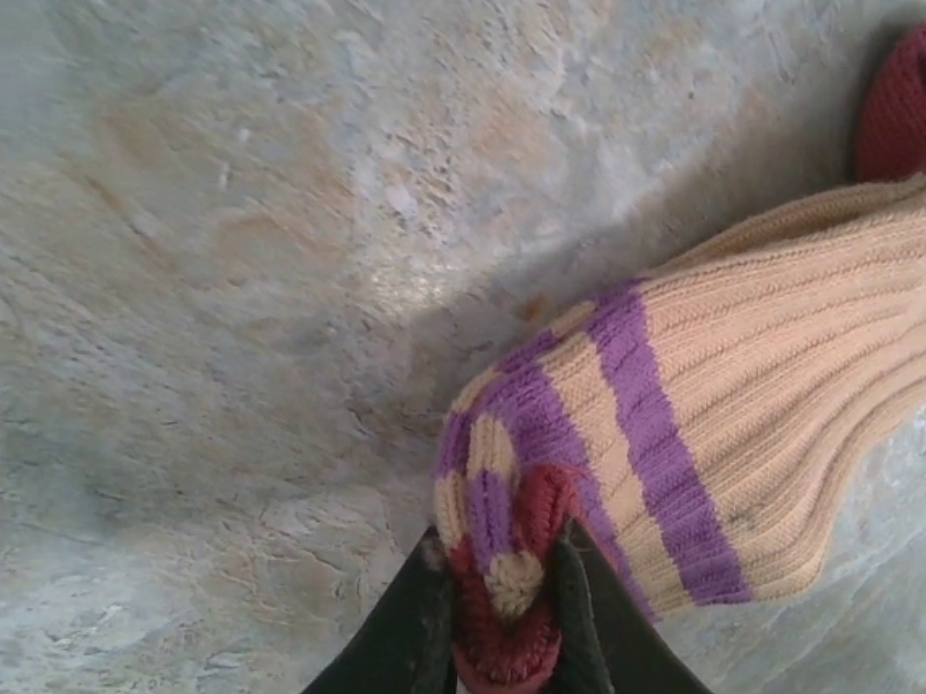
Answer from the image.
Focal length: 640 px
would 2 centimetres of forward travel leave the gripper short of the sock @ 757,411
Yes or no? yes
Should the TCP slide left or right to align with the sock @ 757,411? right
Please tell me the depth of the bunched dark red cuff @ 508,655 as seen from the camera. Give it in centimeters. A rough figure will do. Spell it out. eight centimetres
